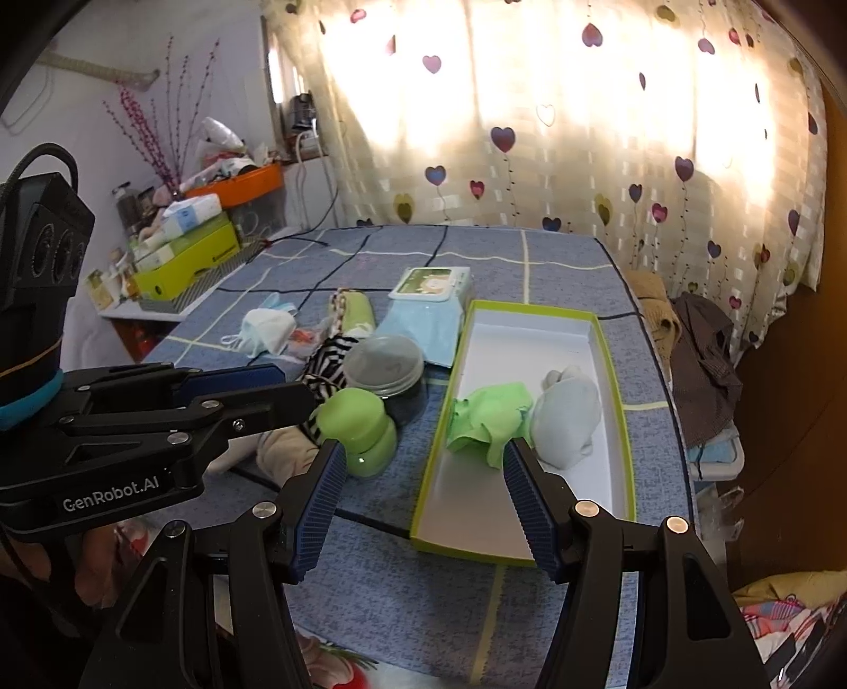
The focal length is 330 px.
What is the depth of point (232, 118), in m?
0.671
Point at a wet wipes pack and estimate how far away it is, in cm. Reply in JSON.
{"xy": [429, 302], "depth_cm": 32.2}
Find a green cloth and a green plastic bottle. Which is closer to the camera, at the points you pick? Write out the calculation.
Green cloth: at (490, 414), depth: about 27.0 cm
Green plastic bottle: at (360, 424), depth: about 22.9 cm
Comparison: 22.9 < 27.0
Closer to the camera: green plastic bottle
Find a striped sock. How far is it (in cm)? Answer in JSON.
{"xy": [326, 366], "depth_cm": 32.9}
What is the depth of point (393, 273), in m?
0.528
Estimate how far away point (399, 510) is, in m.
0.233
